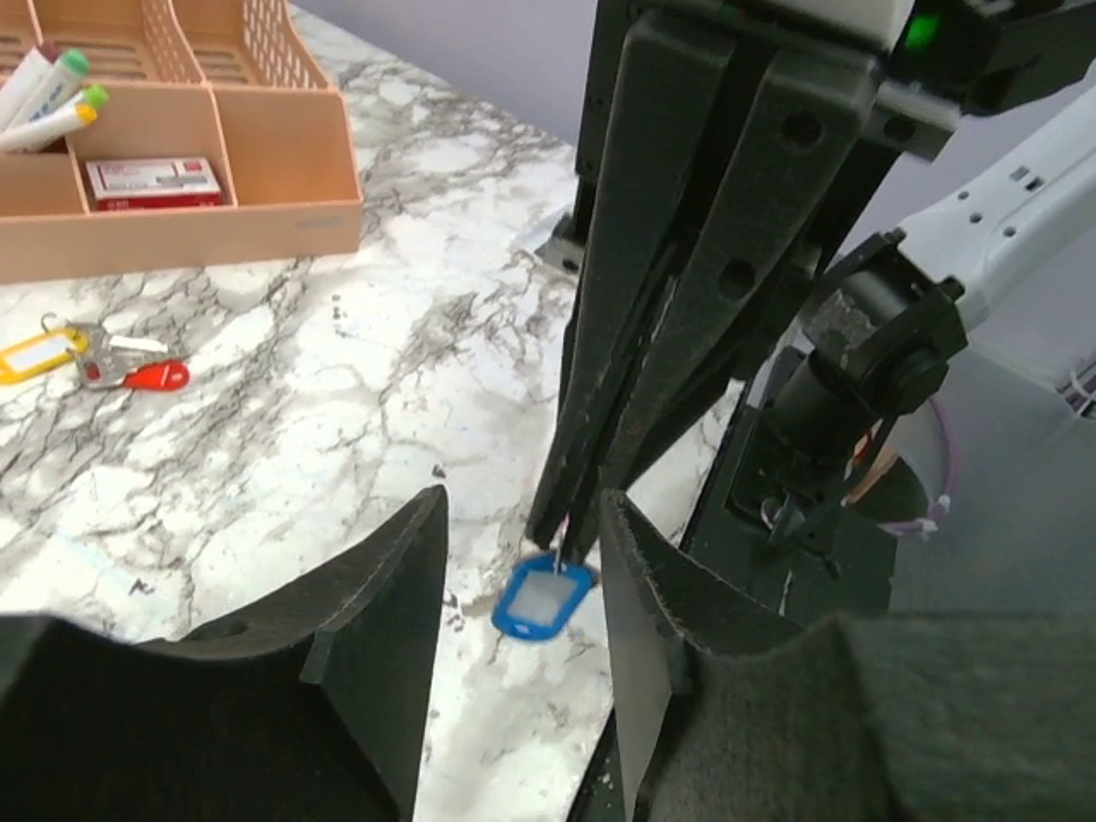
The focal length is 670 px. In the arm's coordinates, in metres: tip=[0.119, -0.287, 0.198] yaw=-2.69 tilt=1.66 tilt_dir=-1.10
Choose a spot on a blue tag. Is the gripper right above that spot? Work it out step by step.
Blue tag: at (542, 598)
Going straight down, the gripper lands at: (412, 770)
Error right in the image ≈ 0.016 m
Error up in the image ≈ 0.003 m
Image right, in the arm's axes = (cos(yaw), sin(yaw)) = (cos(-2.69), sin(-2.69)) = (-0.900, -0.436)
Image up, in the arm's axes = (-sin(yaw), cos(yaw)) = (0.436, -0.900)
Move = error right · image right + error up · image up = 0.016 · (-0.900, -0.436) + 0.003 · (0.436, -0.900) = (-0.013, -0.010) m
Target = tip + move = (0.119, -0.287) + (-0.013, -0.010) = (0.106, -0.297) m
Length of the move = √((-0.013)² + (-0.010)²) = 0.016 m
Lined up (within 0.02 m)? 0.016 < 0.02, so yes
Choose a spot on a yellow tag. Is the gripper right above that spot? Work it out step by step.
Yellow tag: at (52, 350)
Going straight down, the gripper lands at: (412, 770)
Error right in the image ≈ -0.221 m
Error up in the image ≈ 0.185 m
Image right, in the arm's axes = (cos(yaw), sin(yaw)) = (cos(-2.69), sin(-2.69)) = (-0.900, -0.436)
Image up, in the arm's axes = (-sin(yaw), cos(yaw)) = (0.436, -0.900)
Move = error right · image right + error up · image up = -0.221 · (-0.900, -0.436) + 0.185 · (0.436, -0.900) = (0.280, -0.070) m
Target = tip + move = (0.119, -0.287) + (0.280, -0.070) = (0.399, -0.357) m
Length of the move = √(0.280² + (-0.070)²) = 0.289 m
Lined up (within 0.02 m)? 0.289 ≥ 0.02, so no
